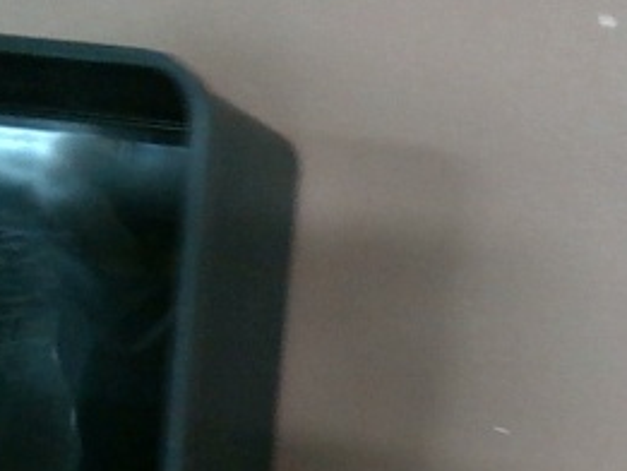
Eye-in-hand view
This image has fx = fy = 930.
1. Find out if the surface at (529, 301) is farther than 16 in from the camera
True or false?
false
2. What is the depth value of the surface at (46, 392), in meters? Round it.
0.35 m
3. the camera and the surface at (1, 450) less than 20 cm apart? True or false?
false
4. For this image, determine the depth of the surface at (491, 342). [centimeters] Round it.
30 cm
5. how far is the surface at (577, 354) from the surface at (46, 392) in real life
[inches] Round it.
8 in
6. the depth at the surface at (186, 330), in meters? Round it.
0.23 m
